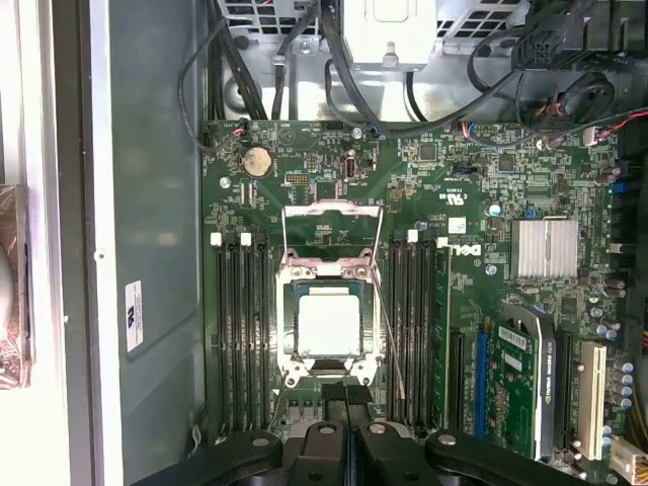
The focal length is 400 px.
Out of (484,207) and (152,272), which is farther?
(484,207)

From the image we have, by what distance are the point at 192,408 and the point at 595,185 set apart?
13.43 inches

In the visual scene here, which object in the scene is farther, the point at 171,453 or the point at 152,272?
the point at 171,453

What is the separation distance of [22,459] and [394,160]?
37.0 cm

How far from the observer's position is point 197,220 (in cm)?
28.5

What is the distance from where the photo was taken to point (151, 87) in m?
0.203

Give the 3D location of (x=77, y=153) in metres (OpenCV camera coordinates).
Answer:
(-0.086, -0.033, 0.139)

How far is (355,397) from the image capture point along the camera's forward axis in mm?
144

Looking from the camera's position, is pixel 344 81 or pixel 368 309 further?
pixel 368 309

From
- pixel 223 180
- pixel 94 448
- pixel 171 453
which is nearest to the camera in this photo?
pixel 94 448

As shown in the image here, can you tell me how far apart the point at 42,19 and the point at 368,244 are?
0.944ft

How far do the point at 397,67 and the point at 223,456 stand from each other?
199 mm

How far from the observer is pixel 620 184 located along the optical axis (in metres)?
0.293

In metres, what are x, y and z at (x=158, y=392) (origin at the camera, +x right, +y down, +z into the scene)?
(-0.090, 0.079, 0.217)

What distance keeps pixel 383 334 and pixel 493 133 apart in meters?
0.170

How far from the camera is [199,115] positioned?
287mm

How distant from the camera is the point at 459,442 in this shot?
10.5 centimetres

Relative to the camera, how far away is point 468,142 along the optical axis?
0.967 ft

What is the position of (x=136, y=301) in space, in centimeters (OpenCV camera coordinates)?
(-8.8, 2.5, 18.7)

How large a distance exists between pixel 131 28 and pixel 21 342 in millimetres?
266

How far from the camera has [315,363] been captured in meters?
0.298

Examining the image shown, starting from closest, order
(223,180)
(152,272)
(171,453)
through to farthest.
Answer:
(152,272)
(171,453)
(223,180)

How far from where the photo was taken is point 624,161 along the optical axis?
0.953 ft
